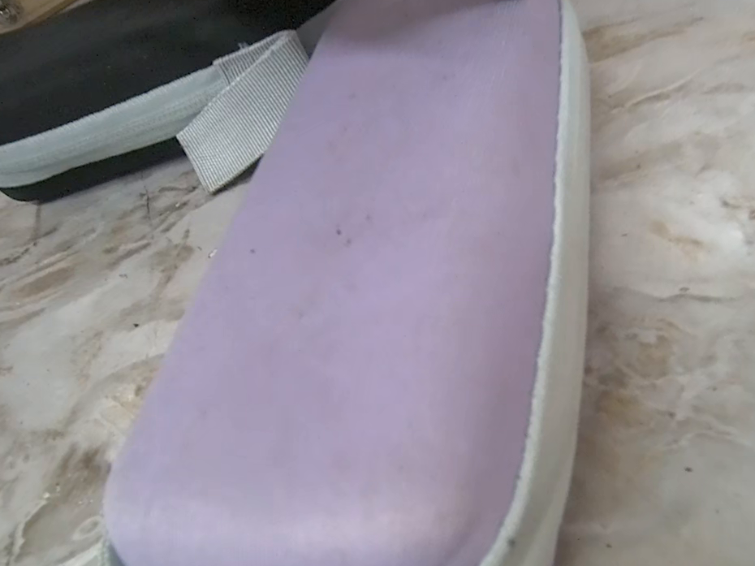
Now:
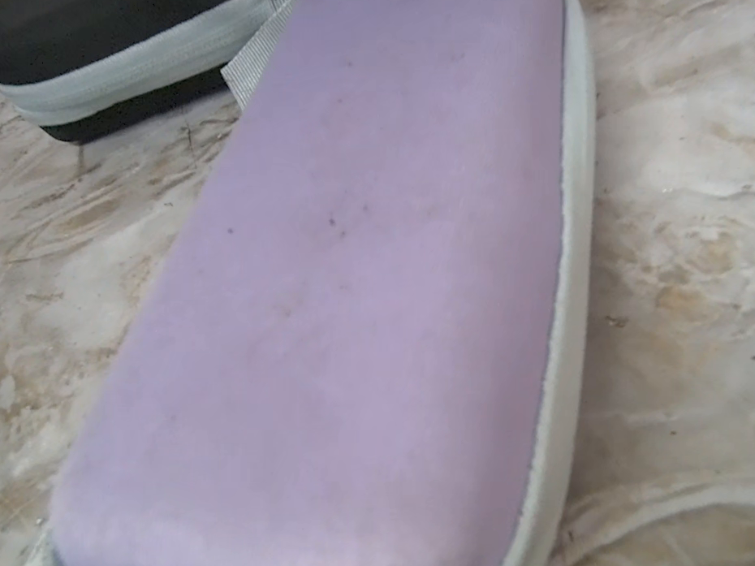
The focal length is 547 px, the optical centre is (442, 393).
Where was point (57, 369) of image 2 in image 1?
[1, 450]
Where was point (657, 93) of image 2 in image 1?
[603, 186]
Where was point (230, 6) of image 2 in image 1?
[185, 82]
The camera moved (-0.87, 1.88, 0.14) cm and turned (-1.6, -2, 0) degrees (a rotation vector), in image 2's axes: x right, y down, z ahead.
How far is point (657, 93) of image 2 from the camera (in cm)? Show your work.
Match in image 1: (603, 186)
Lens distortion: small, but non-square pixels can throw off triangulation
Depth ≈ 15.7 cm
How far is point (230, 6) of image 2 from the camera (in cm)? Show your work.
Match in image 1: (185, 82)
Lens distortion: small, but non-square pixels can throw off triangulation
Depth ≈ 18.2 cm
